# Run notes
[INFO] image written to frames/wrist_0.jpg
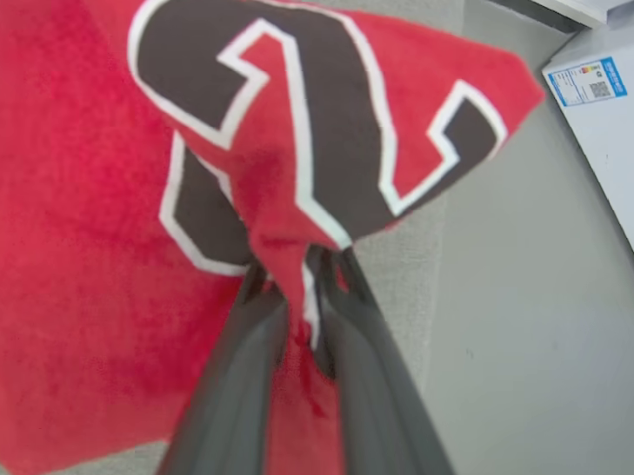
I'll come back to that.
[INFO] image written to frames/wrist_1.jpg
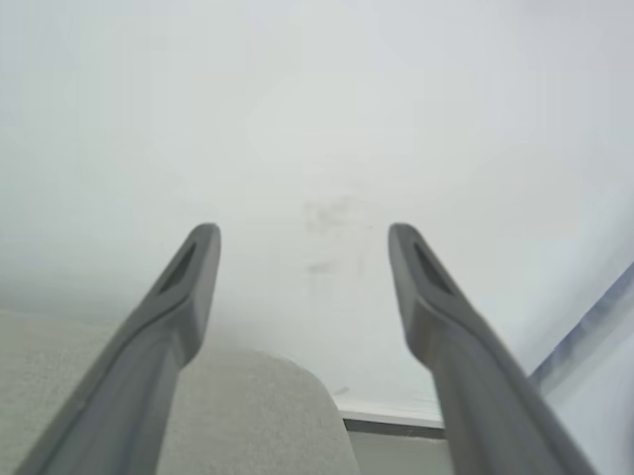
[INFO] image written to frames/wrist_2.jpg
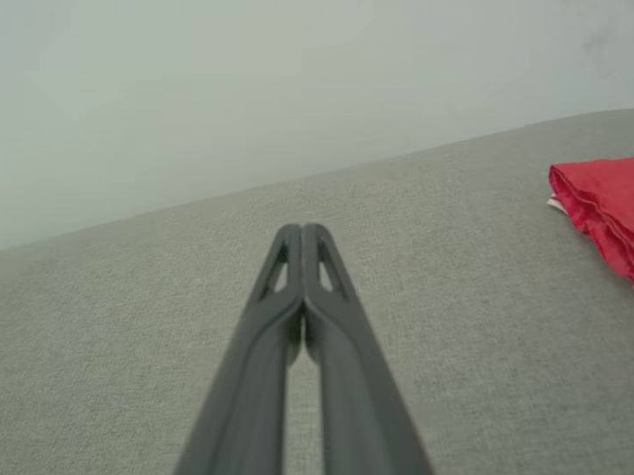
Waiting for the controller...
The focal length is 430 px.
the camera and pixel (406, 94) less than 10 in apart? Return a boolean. false
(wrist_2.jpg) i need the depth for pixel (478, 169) ~15.5 in
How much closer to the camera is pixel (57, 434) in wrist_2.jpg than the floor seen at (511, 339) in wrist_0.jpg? 23.0 in
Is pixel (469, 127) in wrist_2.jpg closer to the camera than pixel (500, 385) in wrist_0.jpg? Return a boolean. true
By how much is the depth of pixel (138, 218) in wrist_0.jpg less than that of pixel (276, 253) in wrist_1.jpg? 18.3 in
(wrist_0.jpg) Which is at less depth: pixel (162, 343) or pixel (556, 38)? pixel (162, 343)
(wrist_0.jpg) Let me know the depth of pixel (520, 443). ~32.6 in
